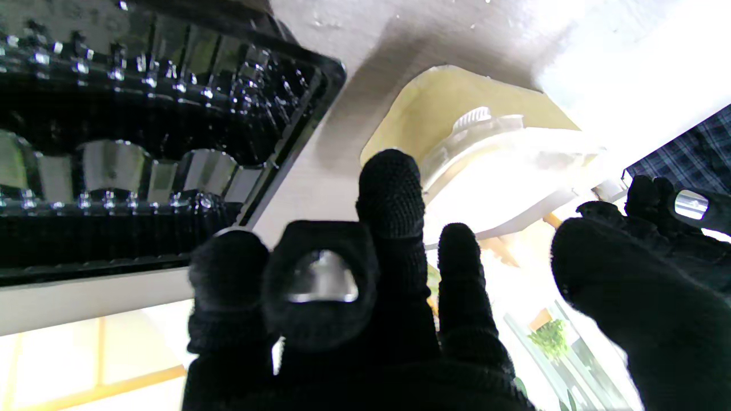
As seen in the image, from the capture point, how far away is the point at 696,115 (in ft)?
1.51

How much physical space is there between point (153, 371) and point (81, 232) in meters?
0.19

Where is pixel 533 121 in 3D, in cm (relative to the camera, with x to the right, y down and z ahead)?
(9.2, -4.6, 17.9)

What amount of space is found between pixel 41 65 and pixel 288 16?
3.17 inches

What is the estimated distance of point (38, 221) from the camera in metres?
0.15

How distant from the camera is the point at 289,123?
0.392ft

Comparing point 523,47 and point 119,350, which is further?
point 119,350

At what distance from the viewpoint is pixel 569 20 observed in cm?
18.0

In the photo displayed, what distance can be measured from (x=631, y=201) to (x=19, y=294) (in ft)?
1.46

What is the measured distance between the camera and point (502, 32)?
0.17 meters

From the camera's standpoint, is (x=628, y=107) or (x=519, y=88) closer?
(x=519, y=88)

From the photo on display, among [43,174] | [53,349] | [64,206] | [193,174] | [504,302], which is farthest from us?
[504,302]

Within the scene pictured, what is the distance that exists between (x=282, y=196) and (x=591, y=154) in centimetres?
21.2

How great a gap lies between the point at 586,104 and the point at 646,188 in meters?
0.10

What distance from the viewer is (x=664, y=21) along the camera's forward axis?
216mm

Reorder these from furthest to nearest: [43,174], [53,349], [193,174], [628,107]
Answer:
[628,107] > [53,349] > [193,174] > [43,174]

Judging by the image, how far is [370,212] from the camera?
79 mm

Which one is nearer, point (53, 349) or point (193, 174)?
point (193, 174)

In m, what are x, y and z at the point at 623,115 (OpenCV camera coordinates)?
(0.281, -0.098, 0.347)

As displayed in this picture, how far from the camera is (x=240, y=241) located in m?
0.07

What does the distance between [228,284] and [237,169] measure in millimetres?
74

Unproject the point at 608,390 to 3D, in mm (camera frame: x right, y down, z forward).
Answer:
(383, 306, 501)

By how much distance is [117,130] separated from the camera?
10.8cm
